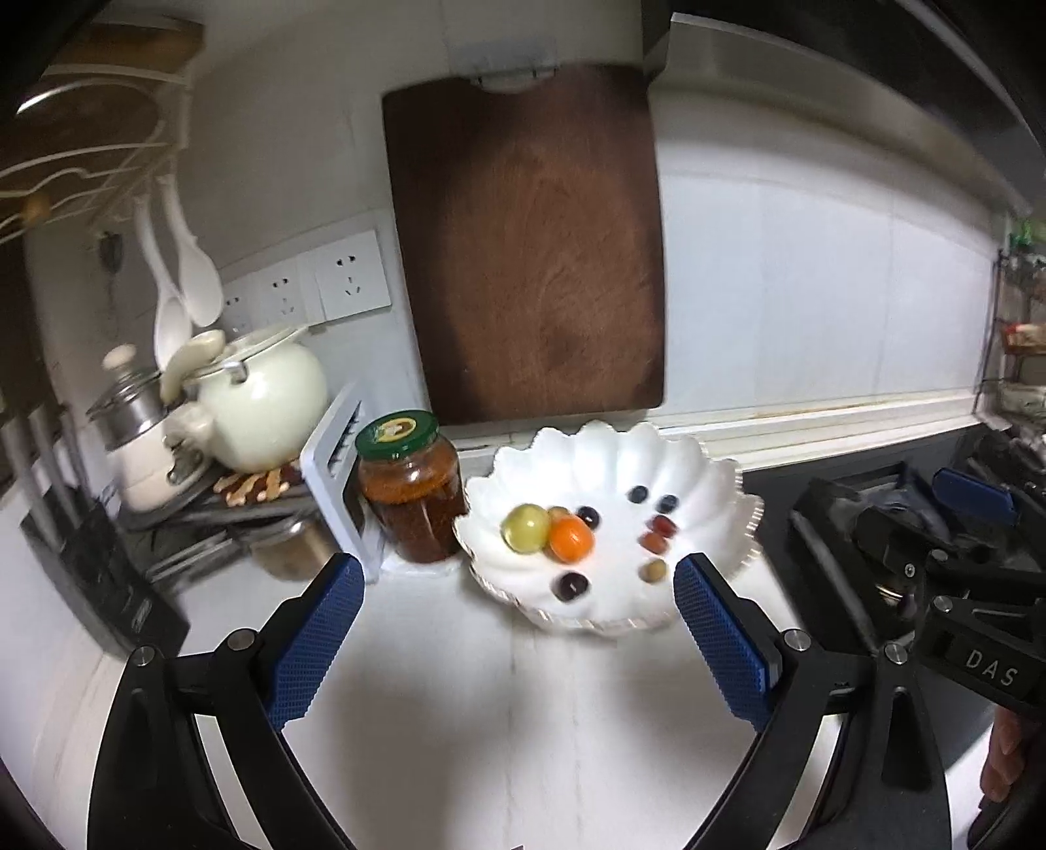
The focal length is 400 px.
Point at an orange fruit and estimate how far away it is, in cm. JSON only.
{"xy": [571, 538], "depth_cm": 36.3}
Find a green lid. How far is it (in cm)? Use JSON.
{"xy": [398, 437], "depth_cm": 35.5}
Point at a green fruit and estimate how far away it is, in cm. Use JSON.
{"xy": [525, 528], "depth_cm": 38.1}
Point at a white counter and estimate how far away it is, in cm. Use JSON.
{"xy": [458, 687], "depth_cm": 28.5}
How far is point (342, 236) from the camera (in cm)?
37.5
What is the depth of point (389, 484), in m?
0.35
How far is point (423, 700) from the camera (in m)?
0.28
